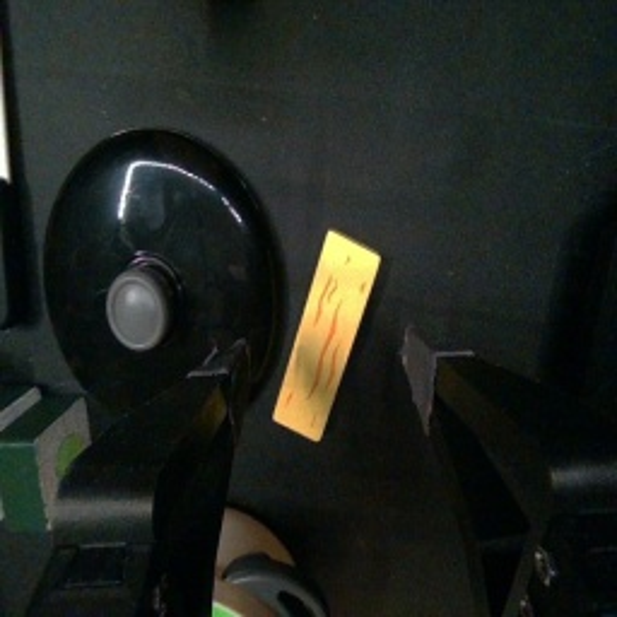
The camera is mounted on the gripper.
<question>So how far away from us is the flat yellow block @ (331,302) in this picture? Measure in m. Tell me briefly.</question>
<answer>Maybe 0.175 m.</answer>
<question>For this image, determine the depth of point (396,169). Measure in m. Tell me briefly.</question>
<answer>About 0.173 m from the camera.</answer>
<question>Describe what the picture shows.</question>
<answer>A gripper's two black fingers reach over a dark surface holding a yellow block with reddish wavy marks, a shiny black lid, and some partly visible items including a green box-like object.</answer>
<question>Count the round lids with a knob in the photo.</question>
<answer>One</answer>
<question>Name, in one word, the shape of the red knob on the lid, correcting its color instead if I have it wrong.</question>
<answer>Grey</answer>
